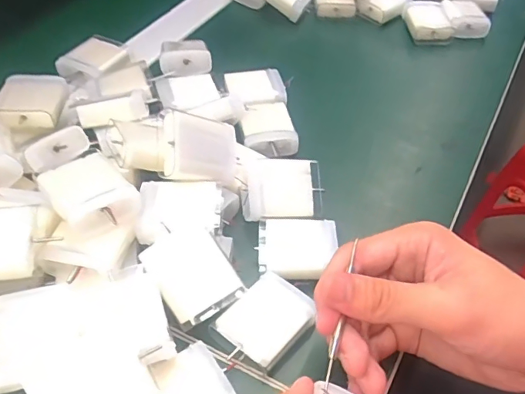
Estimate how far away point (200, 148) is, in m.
0.310
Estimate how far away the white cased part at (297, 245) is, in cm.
31.9
